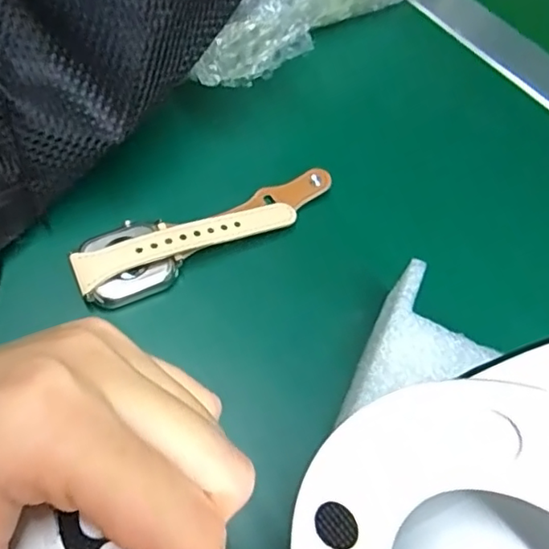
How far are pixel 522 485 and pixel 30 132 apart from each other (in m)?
0.201

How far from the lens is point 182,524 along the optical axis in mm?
107

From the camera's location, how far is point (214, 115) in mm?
349

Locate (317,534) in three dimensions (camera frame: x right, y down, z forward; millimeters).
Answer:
(9, 57, 136)

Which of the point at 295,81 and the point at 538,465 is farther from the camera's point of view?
the point at 295,81

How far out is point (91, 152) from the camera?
0.797ft

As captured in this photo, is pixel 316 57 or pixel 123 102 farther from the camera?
pixel 316 57

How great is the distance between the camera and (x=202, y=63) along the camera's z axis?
0.884 feet

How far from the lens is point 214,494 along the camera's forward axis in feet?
0.388

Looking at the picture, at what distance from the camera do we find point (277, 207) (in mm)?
280

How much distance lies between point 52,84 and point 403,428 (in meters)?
0.194

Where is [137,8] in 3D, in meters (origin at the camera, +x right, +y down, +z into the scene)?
(-0.054, -0.106, 0.220)

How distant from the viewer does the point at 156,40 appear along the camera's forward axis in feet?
0.764

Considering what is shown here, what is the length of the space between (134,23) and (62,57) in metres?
0.033

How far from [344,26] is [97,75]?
0.199 metres

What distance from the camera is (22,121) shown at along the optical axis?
0.710 ft

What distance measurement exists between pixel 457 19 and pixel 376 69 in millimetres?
67

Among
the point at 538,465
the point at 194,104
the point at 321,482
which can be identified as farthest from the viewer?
the point at 194,104

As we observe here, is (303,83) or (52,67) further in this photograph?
(303,83)

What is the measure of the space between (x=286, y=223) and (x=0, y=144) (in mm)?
132

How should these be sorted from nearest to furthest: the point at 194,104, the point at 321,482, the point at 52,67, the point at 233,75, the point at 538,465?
the point at 538,465 < the point at 321,482 < the point at 52,67 < the point at 233,75 < the point at 194,104

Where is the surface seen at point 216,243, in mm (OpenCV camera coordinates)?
(-27, -15, 263)

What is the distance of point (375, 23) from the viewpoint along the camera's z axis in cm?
37.8
